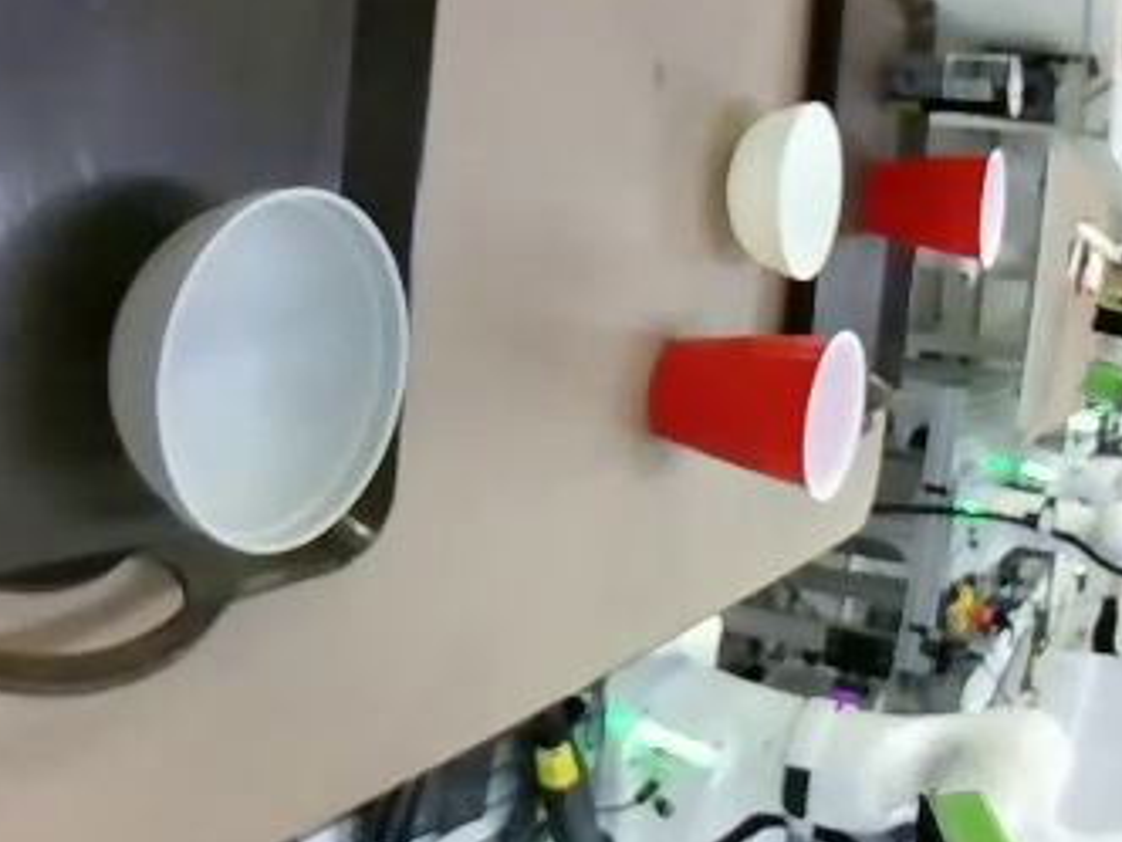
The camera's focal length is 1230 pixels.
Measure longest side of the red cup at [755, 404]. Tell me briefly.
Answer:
Somewhere around 5.0 inches.
